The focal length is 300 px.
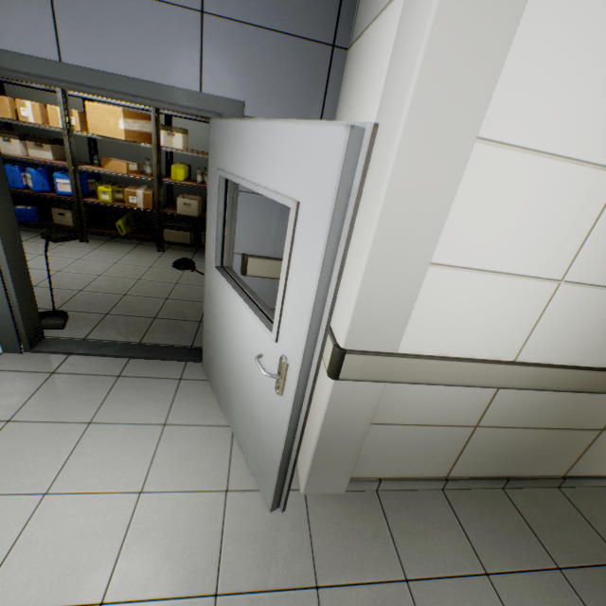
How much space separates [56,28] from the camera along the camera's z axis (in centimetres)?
176

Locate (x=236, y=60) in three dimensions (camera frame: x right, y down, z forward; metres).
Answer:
(-0.42, -1.55, 1.93)

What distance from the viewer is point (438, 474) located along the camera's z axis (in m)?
2.11

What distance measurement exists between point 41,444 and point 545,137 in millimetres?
3155

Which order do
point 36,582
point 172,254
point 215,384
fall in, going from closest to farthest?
1. point 36,582
2. point 215,384
3. point 172,254

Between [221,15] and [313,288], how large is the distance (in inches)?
73.6

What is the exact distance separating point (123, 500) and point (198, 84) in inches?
102

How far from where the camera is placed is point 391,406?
1.74m

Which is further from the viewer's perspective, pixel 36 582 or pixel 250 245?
pixel 250 245

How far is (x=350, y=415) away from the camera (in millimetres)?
1684

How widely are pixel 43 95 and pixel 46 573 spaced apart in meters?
6.35

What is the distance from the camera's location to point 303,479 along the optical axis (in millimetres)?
1931

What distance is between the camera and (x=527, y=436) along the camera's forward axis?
2.03 m

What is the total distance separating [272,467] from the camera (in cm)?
171

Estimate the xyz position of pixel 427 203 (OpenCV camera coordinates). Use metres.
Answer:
(0.49, -0.39, 1.19)

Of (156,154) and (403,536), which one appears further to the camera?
(156,154)

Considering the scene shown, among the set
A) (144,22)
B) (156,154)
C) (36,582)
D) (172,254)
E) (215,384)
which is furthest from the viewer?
(172,254)

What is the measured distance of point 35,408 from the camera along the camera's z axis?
86.0 inches

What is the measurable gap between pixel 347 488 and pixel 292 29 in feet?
9.72

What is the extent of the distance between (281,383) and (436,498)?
1.54m

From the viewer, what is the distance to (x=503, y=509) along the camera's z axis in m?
2.10

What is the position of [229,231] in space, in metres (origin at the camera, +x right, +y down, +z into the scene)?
(-0.51, -0.50, 2.10)

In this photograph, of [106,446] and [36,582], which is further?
[106,446]
